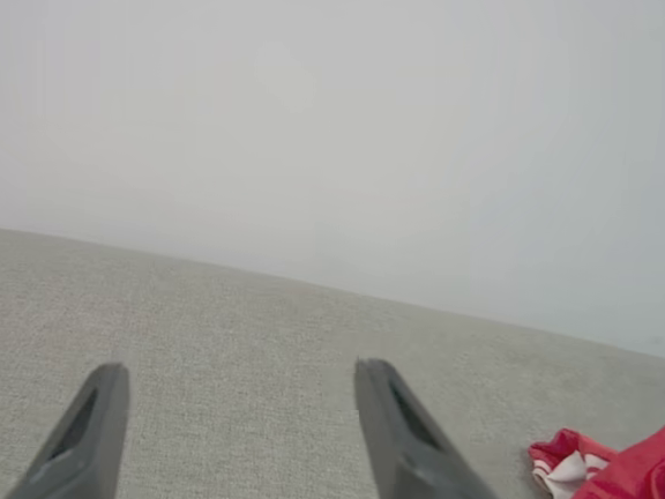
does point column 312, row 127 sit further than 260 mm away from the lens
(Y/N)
Y.
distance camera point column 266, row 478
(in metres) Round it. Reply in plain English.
Relative to the camera, point column 266, row 478 sits at a depth of 0.27 m.
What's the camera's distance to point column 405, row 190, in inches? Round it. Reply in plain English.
The range from the camera to point column 405, row 190 is 27 in.
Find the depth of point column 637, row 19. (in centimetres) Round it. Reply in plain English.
Point column 637, row 19 is at a depth of 64 cm.
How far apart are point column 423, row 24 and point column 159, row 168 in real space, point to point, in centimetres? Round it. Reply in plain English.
A straight line from point column 423, row 24 to point column 159, row 168 would be 31 cm long.
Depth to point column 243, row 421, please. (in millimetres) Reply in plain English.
The estimated depth of point column 243, row 421 from the camera is 297 mm.
